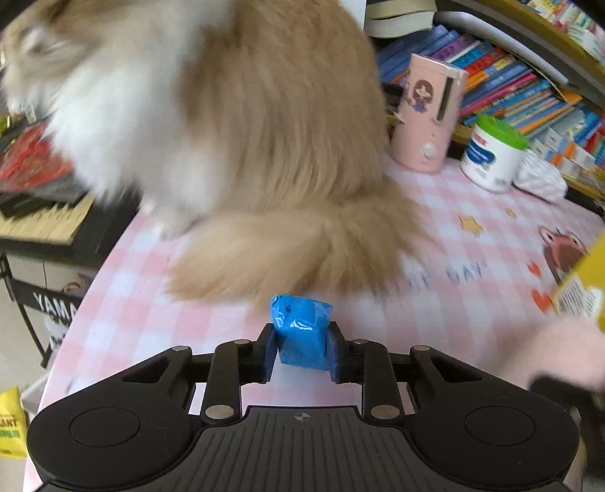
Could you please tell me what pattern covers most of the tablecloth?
Pink and white checks
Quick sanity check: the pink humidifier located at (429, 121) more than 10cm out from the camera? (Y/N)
Y.
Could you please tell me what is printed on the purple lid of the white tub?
The lid of the white tub is green, not purple.
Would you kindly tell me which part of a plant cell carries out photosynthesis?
The chloroplast
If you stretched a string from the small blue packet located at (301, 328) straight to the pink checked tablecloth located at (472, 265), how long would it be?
Somewhere around 21.7cm.
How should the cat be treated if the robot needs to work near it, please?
Move slowly and avoid touching it
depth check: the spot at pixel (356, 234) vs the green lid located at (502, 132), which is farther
I think the green lid located at (502, 132).
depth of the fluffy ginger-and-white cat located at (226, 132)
It's about 16.4cm away.
